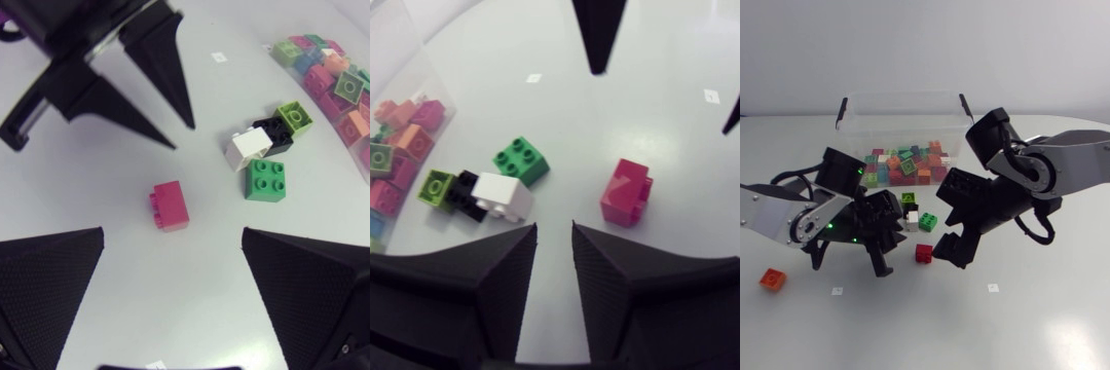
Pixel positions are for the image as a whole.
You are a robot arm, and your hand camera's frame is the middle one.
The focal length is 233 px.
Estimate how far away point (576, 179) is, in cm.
17.6
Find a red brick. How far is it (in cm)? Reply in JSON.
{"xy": [626, 193], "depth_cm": 12.6}
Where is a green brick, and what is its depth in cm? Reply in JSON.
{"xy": [520, 160], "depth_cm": 17.4}
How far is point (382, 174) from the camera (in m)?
0.184
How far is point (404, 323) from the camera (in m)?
0.031
